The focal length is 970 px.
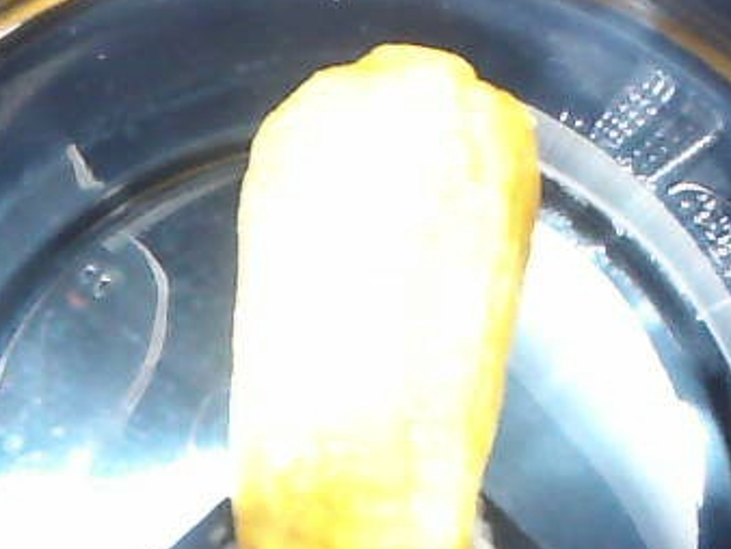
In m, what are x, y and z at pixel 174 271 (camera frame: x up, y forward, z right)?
(0.001, 0.175, -0.034)

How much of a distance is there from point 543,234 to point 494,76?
37mm

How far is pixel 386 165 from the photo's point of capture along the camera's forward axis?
0.112m

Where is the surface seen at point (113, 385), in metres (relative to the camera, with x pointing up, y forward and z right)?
(-0.020, 0.173, -0.045)

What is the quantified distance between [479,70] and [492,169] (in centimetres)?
5.5

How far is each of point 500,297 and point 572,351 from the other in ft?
0.246

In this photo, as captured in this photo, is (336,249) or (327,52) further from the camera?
(327,52)

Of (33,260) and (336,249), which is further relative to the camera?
(33,260)

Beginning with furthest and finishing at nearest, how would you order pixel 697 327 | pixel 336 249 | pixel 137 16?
1. pixel 697 327
2. pixel 137 16
3. pixel 336 249

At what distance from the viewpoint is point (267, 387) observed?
0.112 m

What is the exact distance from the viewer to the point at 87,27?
0.508ft

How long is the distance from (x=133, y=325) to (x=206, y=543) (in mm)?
70

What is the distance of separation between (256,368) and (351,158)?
2.7cm

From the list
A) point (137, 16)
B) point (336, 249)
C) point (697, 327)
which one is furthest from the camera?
point (697, 327)

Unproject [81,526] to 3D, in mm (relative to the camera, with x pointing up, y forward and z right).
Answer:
(-44, 169, -50)

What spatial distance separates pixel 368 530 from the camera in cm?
10.9

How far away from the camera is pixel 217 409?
0.571 ft

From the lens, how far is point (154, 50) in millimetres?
161

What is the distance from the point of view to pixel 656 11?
6.08 inches

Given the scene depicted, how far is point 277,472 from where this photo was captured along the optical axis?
0.364 feet

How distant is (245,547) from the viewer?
0.113 m

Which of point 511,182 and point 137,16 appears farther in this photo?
point 137,16

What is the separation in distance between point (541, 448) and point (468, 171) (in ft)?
0.281
